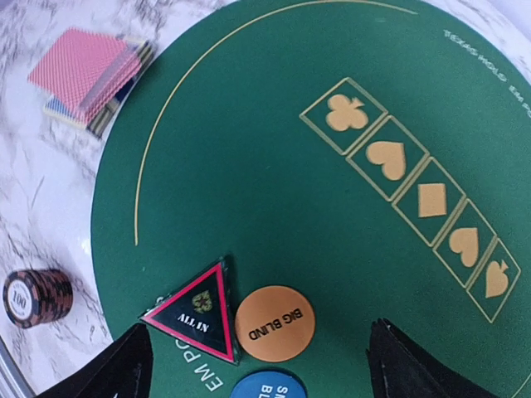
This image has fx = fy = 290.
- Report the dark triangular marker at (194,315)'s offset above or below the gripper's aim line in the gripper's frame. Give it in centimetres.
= down 5
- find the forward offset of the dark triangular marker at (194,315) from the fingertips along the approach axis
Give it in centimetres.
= 5
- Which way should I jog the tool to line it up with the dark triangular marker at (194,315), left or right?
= left
